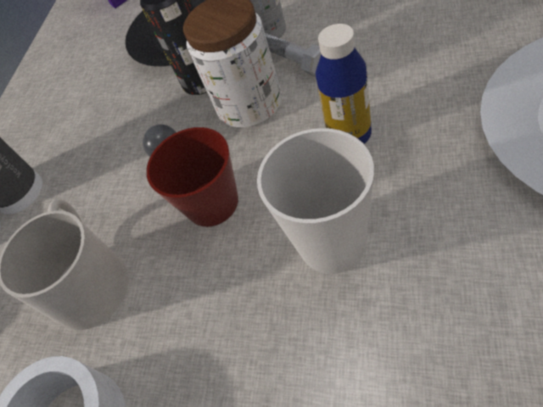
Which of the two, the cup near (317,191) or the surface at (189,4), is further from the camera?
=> the surface at (189,4)
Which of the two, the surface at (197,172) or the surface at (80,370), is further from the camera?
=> the surface at (197,172)
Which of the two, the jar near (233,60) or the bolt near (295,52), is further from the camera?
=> the bolt
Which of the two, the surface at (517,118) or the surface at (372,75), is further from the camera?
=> the surface at (372,75)
